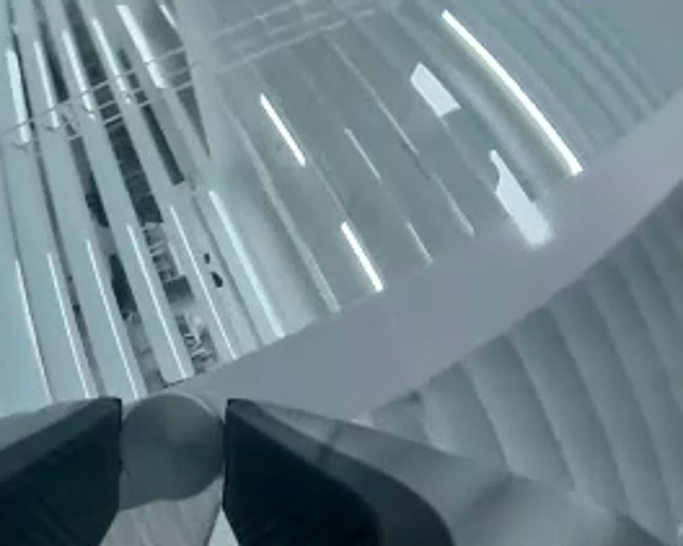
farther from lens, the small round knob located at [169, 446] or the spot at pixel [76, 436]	small round knob located at [169, 446]
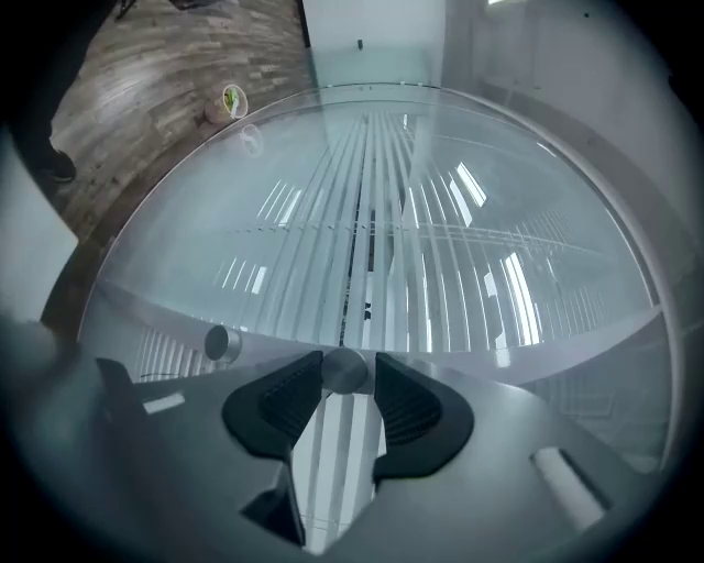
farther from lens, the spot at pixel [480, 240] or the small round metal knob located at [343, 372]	spot at pixel [480, 240]
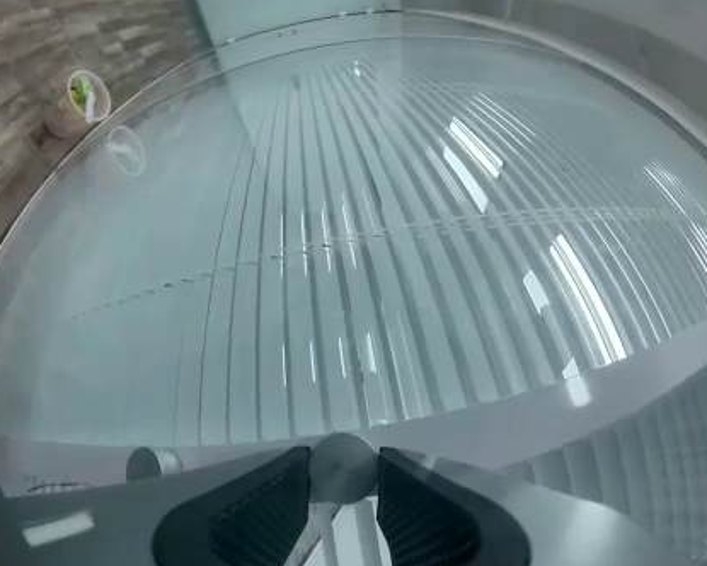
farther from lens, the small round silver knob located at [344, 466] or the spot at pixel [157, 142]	spot at pixel [157, 142]
